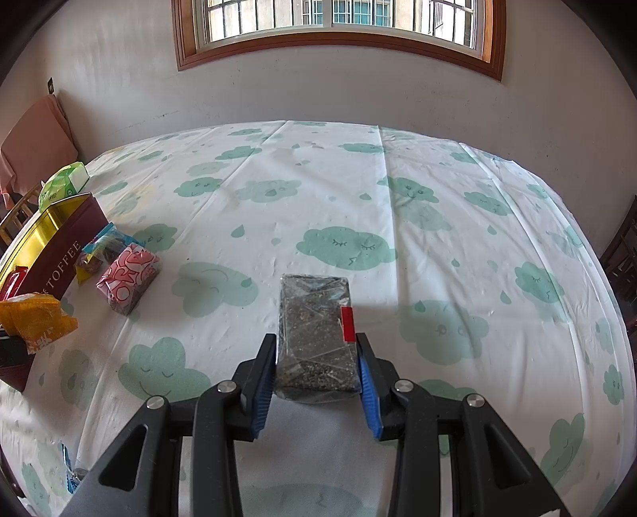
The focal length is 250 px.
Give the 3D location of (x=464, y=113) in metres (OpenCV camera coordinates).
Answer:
(0.659, -0.706, 0.740)

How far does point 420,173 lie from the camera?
264 millimetres

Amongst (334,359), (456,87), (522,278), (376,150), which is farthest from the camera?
(456,87)

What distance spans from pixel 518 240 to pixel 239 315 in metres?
0.269

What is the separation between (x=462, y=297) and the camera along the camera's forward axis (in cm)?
14.8

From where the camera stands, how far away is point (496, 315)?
0.446 ft

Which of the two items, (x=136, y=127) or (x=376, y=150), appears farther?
(x=136, y=127)

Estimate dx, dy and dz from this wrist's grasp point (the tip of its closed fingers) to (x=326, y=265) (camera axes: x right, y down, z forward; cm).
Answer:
(0.8, -4.3, 3.9)

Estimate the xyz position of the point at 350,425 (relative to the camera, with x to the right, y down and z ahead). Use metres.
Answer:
(0.018, 0.073, 0.102)

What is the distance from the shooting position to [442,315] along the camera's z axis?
5.49 inches

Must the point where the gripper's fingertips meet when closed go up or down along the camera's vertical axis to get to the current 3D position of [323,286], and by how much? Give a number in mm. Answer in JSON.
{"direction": "up", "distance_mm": 31}

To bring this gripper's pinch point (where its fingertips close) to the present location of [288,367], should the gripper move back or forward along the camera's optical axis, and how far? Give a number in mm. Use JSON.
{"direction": "back", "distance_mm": 34}

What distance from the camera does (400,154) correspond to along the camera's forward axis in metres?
0.300

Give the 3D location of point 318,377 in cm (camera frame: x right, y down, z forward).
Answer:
(0.2, 4.1, 9.3)

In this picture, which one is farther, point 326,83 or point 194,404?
point 326,83

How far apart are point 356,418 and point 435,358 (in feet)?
0.185

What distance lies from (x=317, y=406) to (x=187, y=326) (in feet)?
0.305

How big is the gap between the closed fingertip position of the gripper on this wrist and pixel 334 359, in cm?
3.2

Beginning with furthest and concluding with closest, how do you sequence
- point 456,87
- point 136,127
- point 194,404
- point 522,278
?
point 136,127, point 456,87, point 522,278, point 194,404

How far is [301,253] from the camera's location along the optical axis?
0.176 metres

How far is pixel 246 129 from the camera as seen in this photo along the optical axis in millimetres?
404

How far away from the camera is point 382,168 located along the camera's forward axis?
0.266m

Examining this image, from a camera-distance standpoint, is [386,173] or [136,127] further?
[136,127]

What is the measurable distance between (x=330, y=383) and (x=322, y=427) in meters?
0.032

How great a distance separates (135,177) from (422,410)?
0.455m

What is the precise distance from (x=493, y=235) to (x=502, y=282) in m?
0.063

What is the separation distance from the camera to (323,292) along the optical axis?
12.0 centimetres
